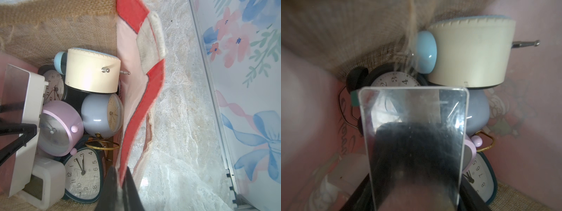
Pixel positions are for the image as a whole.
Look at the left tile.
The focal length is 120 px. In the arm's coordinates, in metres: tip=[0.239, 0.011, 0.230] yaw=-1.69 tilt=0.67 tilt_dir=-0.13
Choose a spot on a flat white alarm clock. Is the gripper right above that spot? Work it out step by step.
Flat white alarm clock: pixel (32, 102)
Where the gripper would land: (124, 173)
Gap right in the image ≈ -0.118 m
Gap up in the image ≈ 0.063 m
Image right, in the arm's axes = (cos(yaw), sin(yaw)) = (cos(-1.69), sin(-1.69)) = (-0.119, -0.993)
Image up, in the arm's axes = (-sin(yaw), cos(yaw)) = (0.993, -0.119)
Move = gap right · image right + gap up · image up = -0.118 · (-0.119, -0.993) + 0.063 · (0.993, -0.119) = (0.077, 0.110) m
Target = tip + move = (0.239, 0.011) + (0.077, 0.110) = (0.316, 0.121) m
Length of the move = √(0.077² + 0.110²) = 0.134 m
Lined up (within 0.02 m)? 0.134 ≥ 0.02, so no
